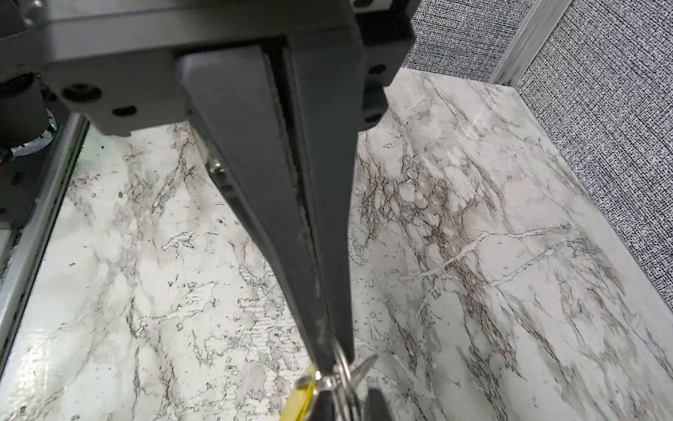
Looking at pixel column 625, row 382 and pixel column 82, row 41, the camera sits closer to pixel column 82, row 41.
Pixel column 518, row 354 sits 39.3 cm from the camera.
The range from the camera to pixel column 456, row 404 is 34.7 cm.
The estimated depth of pixel column 425, row 244 from the camera is 44.9 cm.
Between pixel column 625, row 382 and pixel column 82, row 41, the distance is 52.8 cm.
Taking depth into account, pixel column 566, row 359 and pixel column 425, row 244 are 18.4 cm apart.
